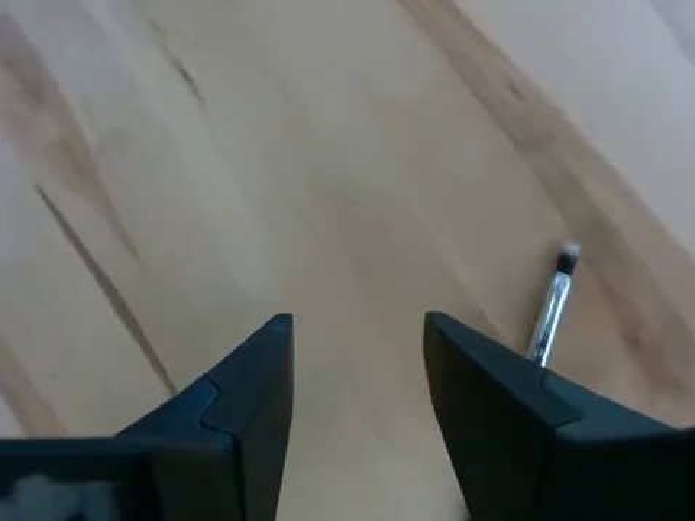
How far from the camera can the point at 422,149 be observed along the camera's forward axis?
0.14m

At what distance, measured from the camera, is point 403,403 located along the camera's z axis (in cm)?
13.6

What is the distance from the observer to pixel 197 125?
0.14 m

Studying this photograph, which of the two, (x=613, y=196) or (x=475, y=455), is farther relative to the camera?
(x=613, y=196)

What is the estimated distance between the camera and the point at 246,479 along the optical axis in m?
0.06

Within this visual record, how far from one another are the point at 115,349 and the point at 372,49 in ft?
0.38

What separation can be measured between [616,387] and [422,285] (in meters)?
0.06

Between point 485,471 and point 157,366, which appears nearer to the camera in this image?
point 485,471

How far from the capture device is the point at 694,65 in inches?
5.39

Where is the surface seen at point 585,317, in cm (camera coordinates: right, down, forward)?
(6.7, 1.6, 13.6)

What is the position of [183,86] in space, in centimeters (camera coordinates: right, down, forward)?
(-4.9, -5.2, 13.7)

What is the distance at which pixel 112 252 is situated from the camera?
0.14 meters

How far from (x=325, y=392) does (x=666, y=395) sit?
9.6cm

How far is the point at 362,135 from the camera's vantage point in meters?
0.14

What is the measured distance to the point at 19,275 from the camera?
0.445 ft

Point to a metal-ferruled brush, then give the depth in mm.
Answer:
[546,307], 136 mm

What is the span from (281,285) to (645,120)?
113 millimetres
